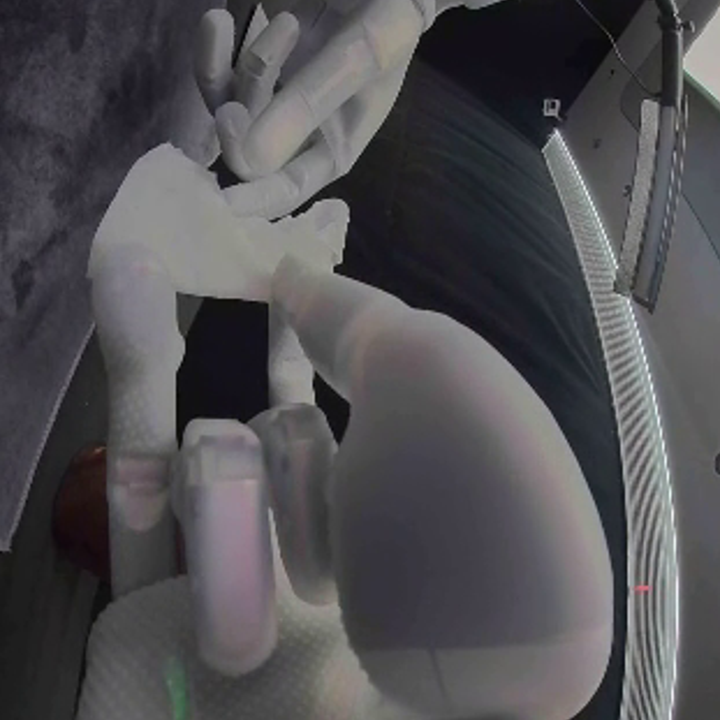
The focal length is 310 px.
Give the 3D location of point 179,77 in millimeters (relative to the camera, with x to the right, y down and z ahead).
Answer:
(-125, -165, 166)

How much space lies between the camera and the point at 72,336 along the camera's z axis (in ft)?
0.473

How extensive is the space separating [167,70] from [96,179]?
80 mm

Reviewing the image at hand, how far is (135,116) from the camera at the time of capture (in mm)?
141

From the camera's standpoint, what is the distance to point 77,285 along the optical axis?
138 millimetres

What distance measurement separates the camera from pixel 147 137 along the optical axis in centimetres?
16.0

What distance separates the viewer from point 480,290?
1.237 metres

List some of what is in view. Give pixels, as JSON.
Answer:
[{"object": "mask", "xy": [193, 246]}]

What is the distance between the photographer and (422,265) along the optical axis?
45.22 inches

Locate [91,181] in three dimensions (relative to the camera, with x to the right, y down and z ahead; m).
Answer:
(-0.149, -0.085, 0.125)

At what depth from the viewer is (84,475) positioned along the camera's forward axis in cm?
16.4

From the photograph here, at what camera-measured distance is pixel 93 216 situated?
0.136m
